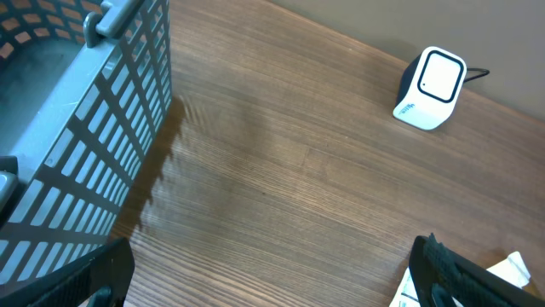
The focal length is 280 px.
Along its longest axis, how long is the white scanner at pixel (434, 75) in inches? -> roughly 5.6 inches
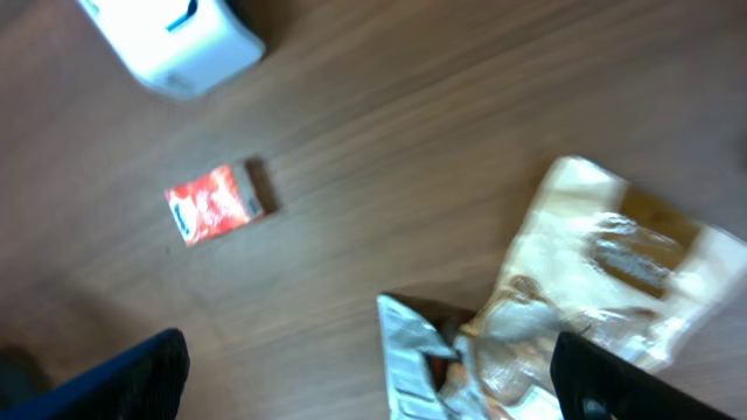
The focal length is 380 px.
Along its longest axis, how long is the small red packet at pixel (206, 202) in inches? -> roughly 2.9 inches
